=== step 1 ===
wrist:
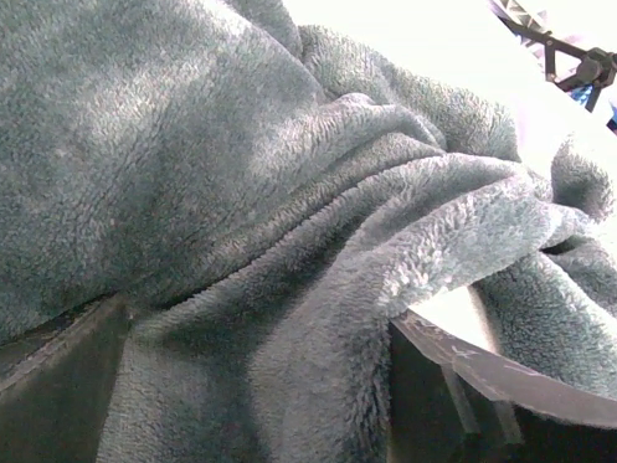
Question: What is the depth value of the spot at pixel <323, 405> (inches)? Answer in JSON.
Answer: {"answer_in": 4.4}

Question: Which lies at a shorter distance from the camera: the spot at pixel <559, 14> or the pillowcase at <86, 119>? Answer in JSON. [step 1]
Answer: {"answer": "pillowcase at <86, 119>"}

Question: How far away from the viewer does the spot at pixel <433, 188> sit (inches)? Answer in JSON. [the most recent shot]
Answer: {"answer_in": 5.8}

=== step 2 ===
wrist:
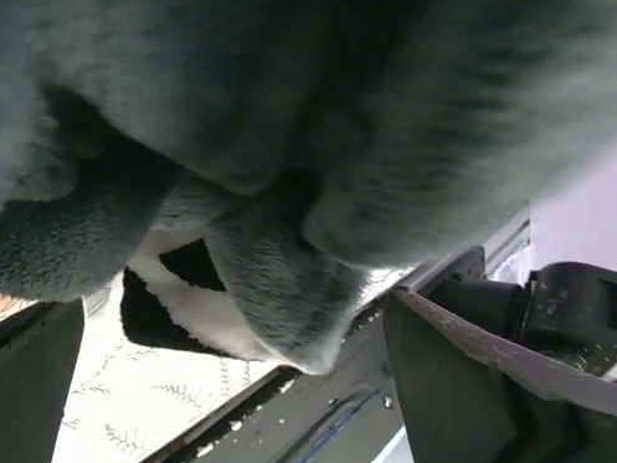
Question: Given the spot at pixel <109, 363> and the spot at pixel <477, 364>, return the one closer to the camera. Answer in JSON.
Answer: {"answer": "spot at pixel <477, 364>"}

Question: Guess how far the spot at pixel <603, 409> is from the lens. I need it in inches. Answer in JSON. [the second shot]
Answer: {"answer_in": 2.9}

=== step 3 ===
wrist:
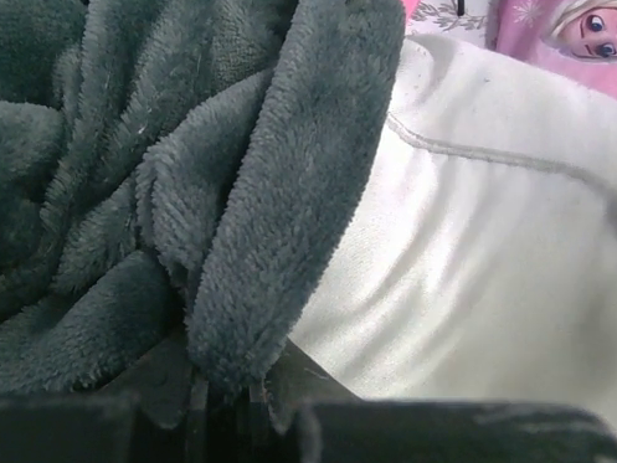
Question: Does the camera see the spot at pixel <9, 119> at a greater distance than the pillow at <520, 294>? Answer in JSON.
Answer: {"answer": false}

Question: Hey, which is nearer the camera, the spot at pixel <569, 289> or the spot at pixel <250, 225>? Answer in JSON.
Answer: {"answer": "spot at pixel <250, 225>"}

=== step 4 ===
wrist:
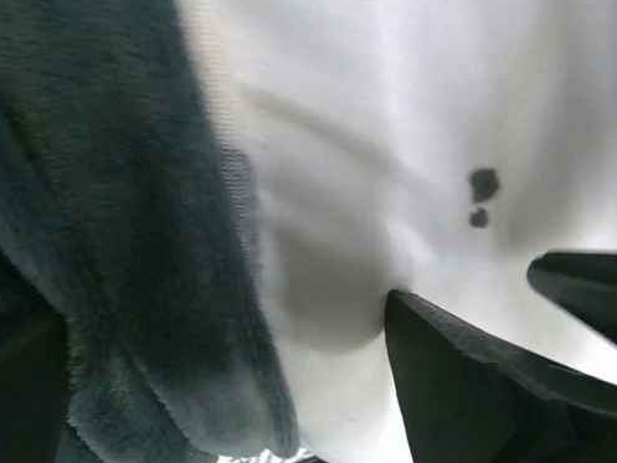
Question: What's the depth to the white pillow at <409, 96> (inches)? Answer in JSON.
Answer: {"answer_in": 5.1}

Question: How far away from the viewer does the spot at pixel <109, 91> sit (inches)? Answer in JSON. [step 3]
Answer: {"answer_in": 4.3}

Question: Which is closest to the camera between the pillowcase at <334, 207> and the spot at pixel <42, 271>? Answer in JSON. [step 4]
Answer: {"answer": "spot at pixel <42, 271>"}

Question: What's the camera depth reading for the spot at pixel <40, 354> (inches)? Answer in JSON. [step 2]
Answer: {"answer_in": 4.3}

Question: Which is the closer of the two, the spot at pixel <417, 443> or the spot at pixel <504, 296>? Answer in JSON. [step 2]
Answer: {"answer": "spot at pixel <417, 443>"}

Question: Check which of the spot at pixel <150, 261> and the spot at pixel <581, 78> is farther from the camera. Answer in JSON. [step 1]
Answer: {"answer": "spot at pixel <581, 78>"}

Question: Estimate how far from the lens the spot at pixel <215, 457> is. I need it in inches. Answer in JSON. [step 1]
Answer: {"answer_in": 4.7}

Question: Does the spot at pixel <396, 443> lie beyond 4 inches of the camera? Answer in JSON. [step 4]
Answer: {"answer": true}

